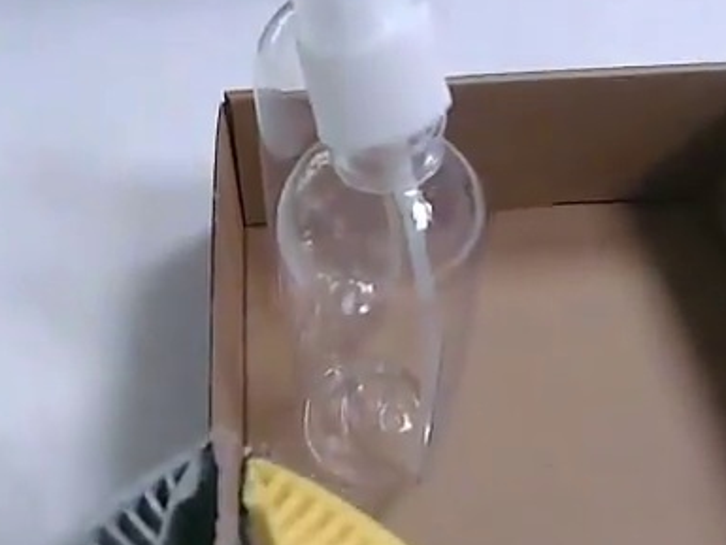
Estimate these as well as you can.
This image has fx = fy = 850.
**Range to the spot at pixel 16,31?**
331 millimetres

**camera to the spot at pixel 527,29 longer than camera to the spot at pixel 74,421? Yes or no?**
yes

**From the camera's point of view, which is nearer: the spot at pixel 623,210 or the spot at pixel 596,425?**
the spot at pixel 596,425

**Distance of the spot at pixel 33,272 from the lens?**
260 millimetres

